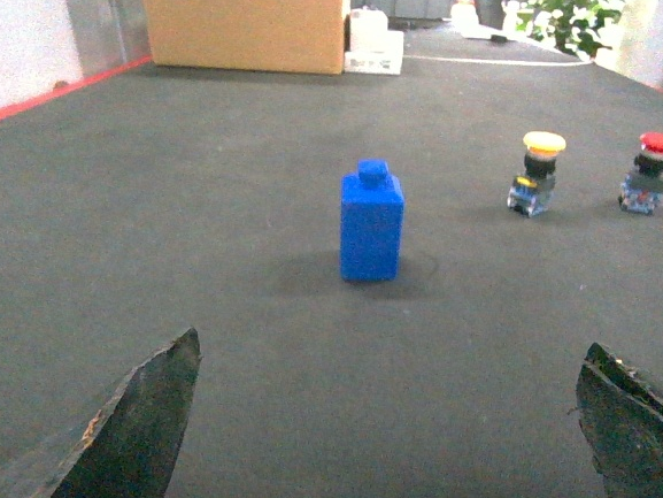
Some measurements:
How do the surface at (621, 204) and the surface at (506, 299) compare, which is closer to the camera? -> The surface at (506, 299)
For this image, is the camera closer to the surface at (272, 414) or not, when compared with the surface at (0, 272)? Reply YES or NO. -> YES
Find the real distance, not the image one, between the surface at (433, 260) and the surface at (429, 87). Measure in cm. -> ~75.4 centimeters
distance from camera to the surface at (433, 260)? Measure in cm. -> ~40.3 centimeters
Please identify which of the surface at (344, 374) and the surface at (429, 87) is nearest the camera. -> The surface at (344, 374)
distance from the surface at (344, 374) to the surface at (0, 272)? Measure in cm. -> ~29.8 centimeters
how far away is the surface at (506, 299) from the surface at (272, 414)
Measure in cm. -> ~20.1 centimeters
